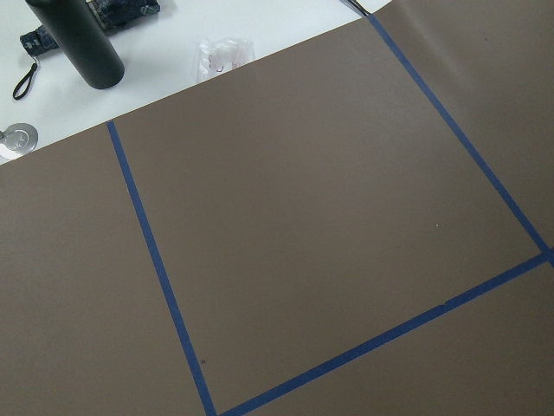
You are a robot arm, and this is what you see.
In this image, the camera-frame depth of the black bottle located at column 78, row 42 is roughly 61.5 centimetres.
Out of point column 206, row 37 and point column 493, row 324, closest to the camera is point column 493, row 324.
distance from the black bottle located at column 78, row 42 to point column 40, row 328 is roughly 42.3 centimetres
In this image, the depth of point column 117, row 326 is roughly 44.9 centimetres.
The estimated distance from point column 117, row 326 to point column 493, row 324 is 40.8 centimetres.
